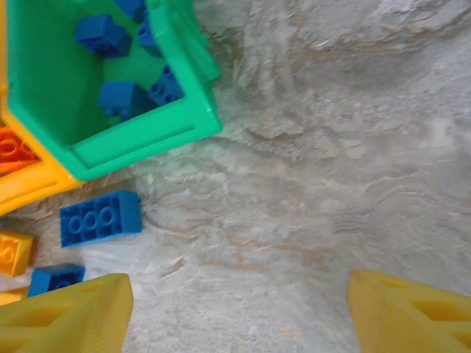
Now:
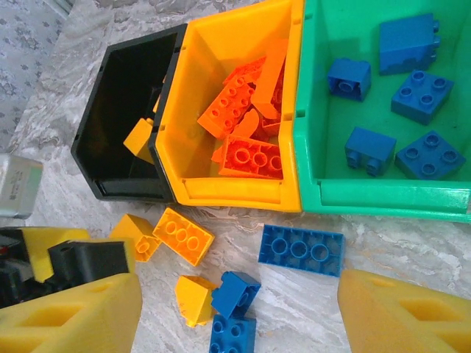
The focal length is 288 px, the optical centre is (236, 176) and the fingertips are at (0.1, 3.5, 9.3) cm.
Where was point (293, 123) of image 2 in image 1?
[7, 98]
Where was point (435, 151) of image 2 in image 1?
[173, 79]
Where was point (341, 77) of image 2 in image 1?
[85, 37]
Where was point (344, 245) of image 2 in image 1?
[138, 200]
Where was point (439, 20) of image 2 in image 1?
out of view
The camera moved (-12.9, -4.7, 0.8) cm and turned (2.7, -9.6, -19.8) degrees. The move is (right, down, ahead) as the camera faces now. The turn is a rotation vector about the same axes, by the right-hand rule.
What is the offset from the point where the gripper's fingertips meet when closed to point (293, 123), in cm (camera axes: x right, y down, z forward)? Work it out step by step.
Match in image 1: (7, 98)
Lens distortion: small
With the camera's turn undone = (7, 98) rotated by (-2.7, 9.6, 19.8) degrees = (111, 62)
Disparity in x = 111 - 293 = -182 px
Pixels from centre = 111 - 236 = -125 px
Depth = (focal length * move right - pixels from centre * move ahead) / disparity = (288 * (-12.9) - (-125) * 0.8) / (-182) = (-3715.2 - (-100)) / (-182) = -3615.2 / (-182) = 19.9 cm
Right of the camera = (x - centre x) * depth / focal length = (293 - 236) * 19.9 / 288 = 3.9 cm
Down from the camera = (y - centre y) * depth / focal length = (123 - 176) * 19.9 / 288 = -3.7 cm
From the fingertips = (right, down, depth) - fingertips = (3.9, -3.7, 19.9) - (0.1, 3.5, 9.3) = (3.8, -7.2, 10.6) cm
Would closing now pinch that exact spot? no
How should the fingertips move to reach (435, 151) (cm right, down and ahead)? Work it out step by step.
Match in image 1: (173, 79)
Lens distortion: small
With the camera's turn undone = (173, 79) rotated by (-2.7, 9.6, 19.8) degrees = (255, 88)
Disparity in x = 255 - 435 = -180 px
Pixels from centre = 255 - 236 = 19 px
Depth = (focal length * move right - pixels from centre * move ahead) / disparity = (288 * (-12.9) - 19 * 0.8) / (-180) = (-3715.2 - 15.2) / (-180) = -3730.4 / (-180) = 20.7 cm
Right of the camera: about 14.4 cm
Down from the camera: about -1.9 cm
From the fingertips = (right, down, depth) - fingertips = (14.4, -1.9, 20.7) - (0.1, 3.5, 9.3) = (14.3, -5.4, 11.4) cm
Would closing now pinch that exact spot? no
